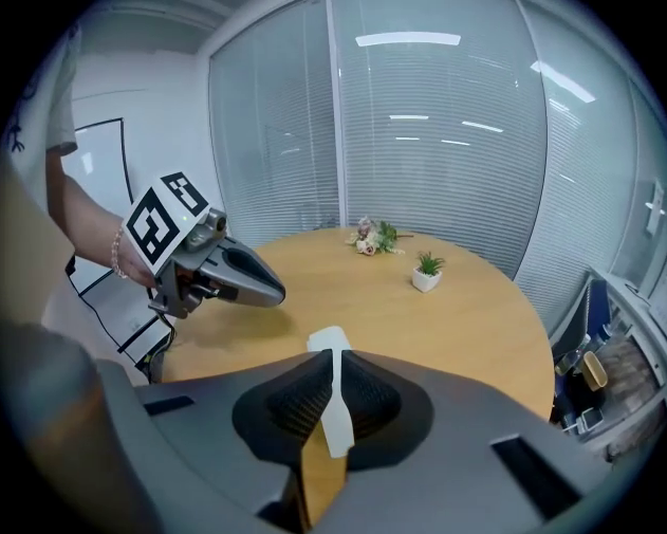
point <343, 224> z distance from camera (cm)	92.3
point <280, 222> z distance from camera (cm)	111.0
point <392, 171> z distance from camera (cm)	70.6
point <301, 346> z distance from camera (cm)	25.2
point <366, 301> z distance from camera (cm)	34.0
point <214, 286> z distance from camera (cm)	15.7
lens-to-point <338, 313> distance (cm)	31.5
